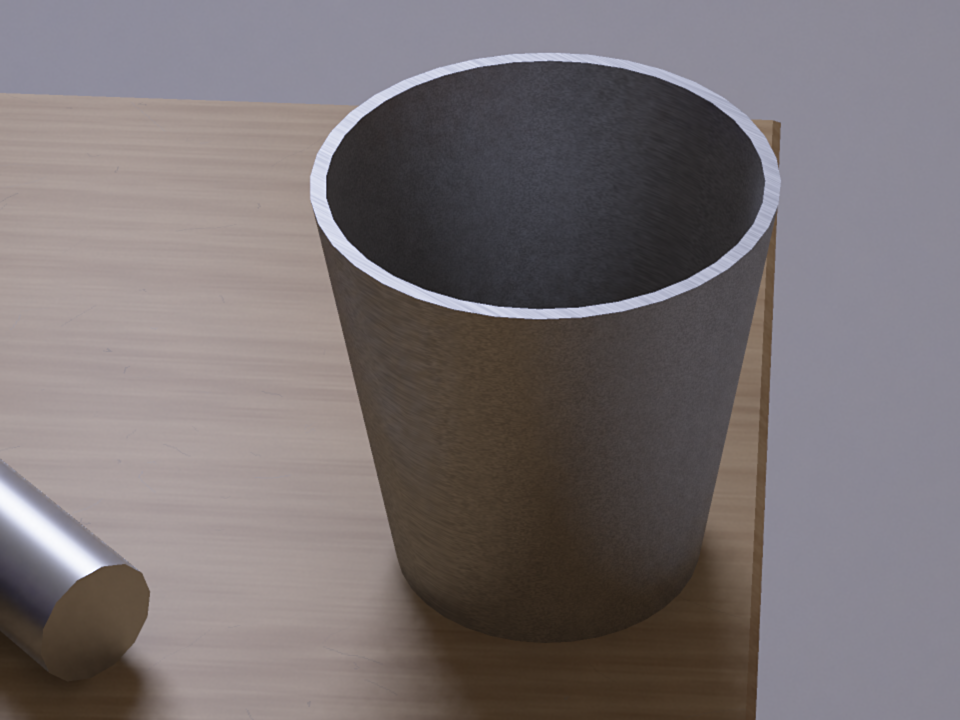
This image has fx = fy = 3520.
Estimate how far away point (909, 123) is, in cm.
249.4
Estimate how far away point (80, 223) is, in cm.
83.5
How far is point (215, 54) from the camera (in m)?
2.584
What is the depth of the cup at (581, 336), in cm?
71.9
